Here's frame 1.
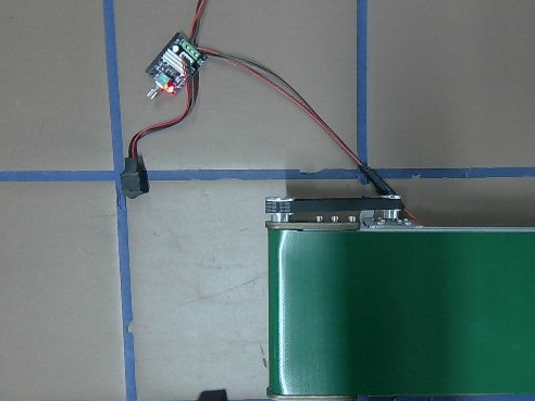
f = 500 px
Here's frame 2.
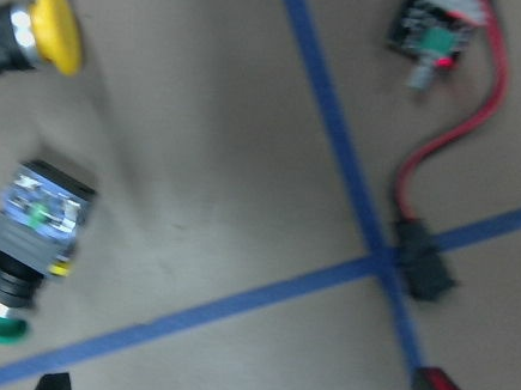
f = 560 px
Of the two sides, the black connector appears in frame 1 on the left.
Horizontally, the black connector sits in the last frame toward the right.
